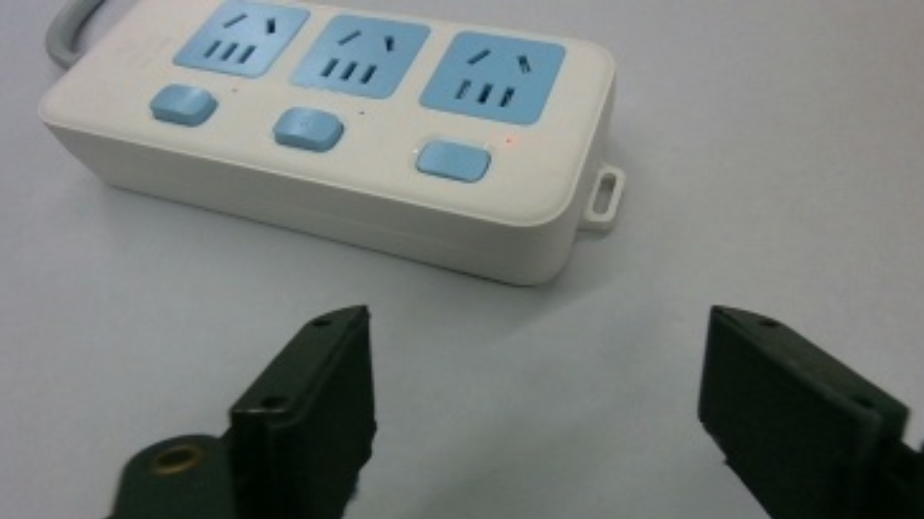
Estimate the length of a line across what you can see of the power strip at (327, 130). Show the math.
Real size ≈ 17.7 cm
Endpoints: (49, 91), (621, 173)
Apparent size = √((621 - 49)² + (173 - 91)²) = 578 px
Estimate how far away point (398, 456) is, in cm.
13.5
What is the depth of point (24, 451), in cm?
14.2
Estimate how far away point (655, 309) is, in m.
0.149
